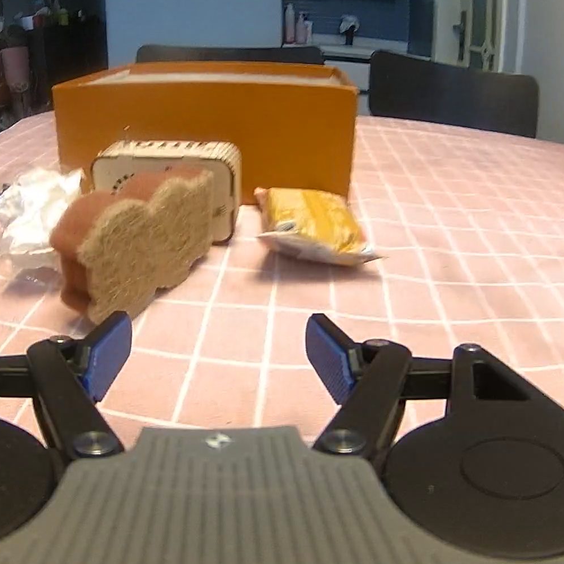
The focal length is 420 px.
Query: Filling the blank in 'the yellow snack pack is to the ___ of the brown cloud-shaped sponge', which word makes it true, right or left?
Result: right
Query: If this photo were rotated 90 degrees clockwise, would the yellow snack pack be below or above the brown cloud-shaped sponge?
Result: below
